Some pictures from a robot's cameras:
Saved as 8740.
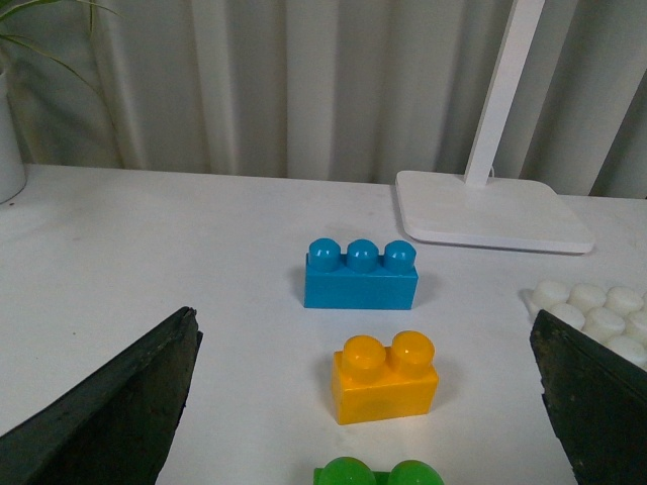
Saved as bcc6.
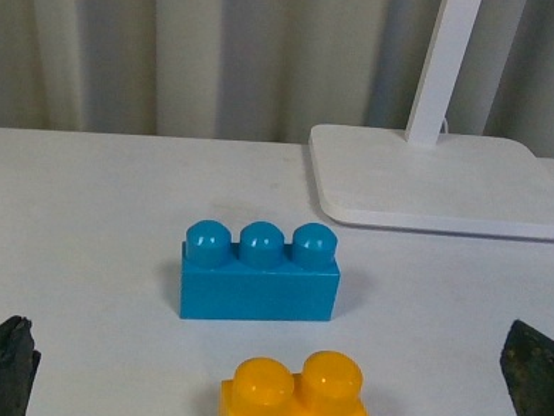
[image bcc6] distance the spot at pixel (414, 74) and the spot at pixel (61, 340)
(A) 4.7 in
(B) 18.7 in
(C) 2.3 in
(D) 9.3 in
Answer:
B
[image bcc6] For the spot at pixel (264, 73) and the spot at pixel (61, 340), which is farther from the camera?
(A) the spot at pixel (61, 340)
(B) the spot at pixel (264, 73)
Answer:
B
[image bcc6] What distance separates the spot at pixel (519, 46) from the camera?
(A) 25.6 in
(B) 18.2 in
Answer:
A
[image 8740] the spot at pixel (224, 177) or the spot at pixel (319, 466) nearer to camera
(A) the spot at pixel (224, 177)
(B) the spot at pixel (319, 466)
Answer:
B
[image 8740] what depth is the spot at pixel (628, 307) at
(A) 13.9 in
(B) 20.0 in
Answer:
A
